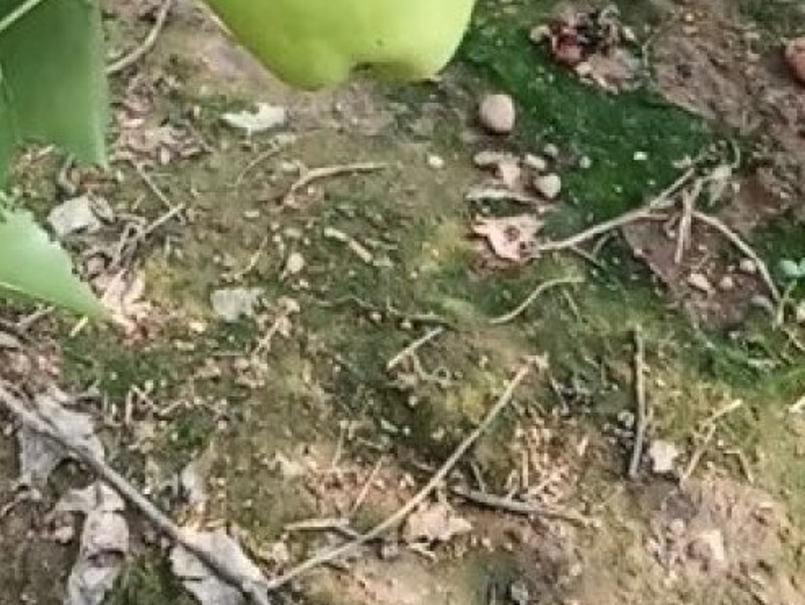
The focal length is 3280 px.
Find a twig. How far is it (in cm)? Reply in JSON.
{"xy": [422, 488], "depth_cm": 168.0}
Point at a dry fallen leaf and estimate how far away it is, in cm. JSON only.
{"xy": [92, 563], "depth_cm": 163.7}
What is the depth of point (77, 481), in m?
1.70
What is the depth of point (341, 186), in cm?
192.2
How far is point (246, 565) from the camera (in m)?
1.62
